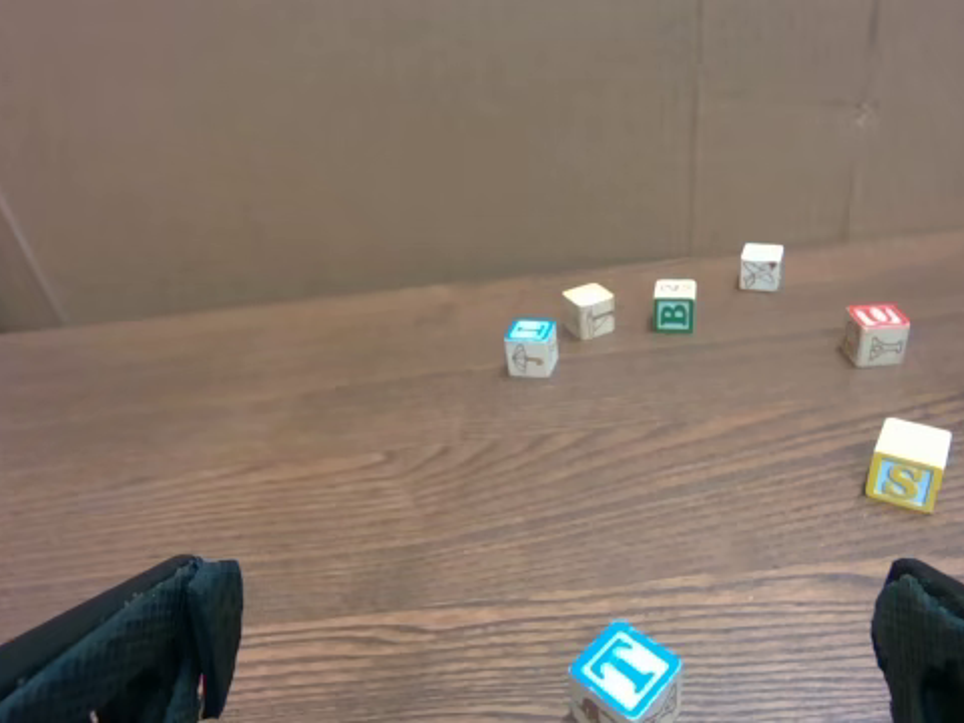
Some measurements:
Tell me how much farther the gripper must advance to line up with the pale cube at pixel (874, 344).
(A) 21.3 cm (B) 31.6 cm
B
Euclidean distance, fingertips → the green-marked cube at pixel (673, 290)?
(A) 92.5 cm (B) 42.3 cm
B
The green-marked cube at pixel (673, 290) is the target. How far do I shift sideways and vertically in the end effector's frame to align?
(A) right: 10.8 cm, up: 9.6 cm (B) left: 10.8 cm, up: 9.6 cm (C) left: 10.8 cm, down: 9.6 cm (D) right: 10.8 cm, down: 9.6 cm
D
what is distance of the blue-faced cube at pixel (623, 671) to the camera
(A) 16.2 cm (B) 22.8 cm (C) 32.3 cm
B
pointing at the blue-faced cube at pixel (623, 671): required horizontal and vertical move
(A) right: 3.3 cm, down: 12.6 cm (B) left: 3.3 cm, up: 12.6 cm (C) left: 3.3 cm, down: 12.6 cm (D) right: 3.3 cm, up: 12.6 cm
A
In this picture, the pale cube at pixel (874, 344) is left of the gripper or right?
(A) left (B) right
B
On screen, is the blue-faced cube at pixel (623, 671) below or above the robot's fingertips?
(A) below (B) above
A
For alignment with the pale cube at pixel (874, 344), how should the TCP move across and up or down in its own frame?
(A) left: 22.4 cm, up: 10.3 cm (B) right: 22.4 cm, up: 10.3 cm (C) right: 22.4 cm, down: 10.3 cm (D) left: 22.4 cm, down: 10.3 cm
C
